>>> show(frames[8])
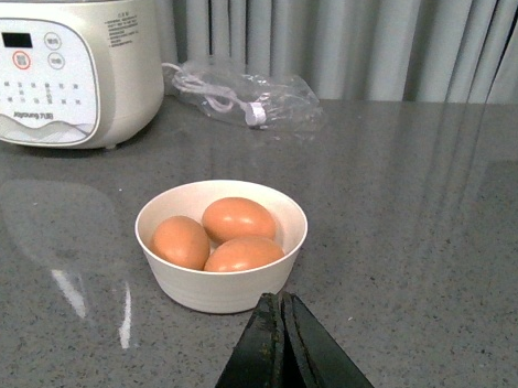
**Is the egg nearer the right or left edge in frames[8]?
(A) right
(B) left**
(B) left

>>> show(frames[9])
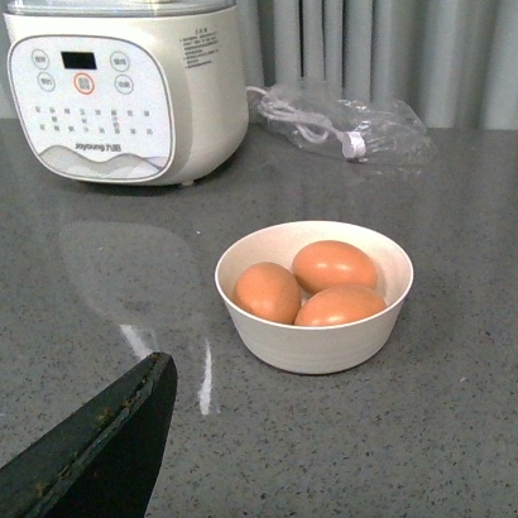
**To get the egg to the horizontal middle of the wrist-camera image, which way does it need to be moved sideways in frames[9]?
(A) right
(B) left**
(B) left

